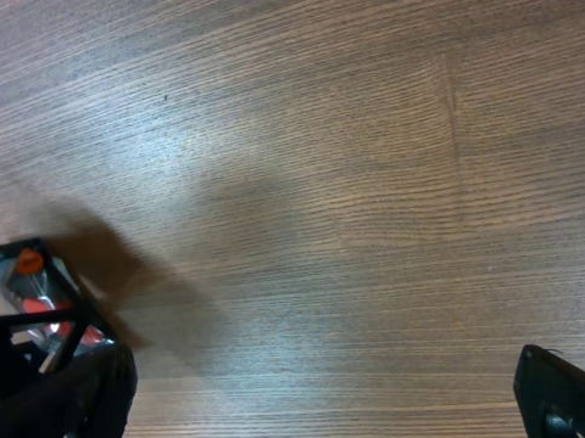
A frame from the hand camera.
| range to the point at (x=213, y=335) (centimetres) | 30.3 |
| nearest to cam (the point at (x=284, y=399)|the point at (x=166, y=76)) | point at (x=166, y=76) |
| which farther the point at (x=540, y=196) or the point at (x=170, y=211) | point at (x=170, y=211) |
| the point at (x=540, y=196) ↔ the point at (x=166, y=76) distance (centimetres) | 23.4 |
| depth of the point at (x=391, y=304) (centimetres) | 25.2 |
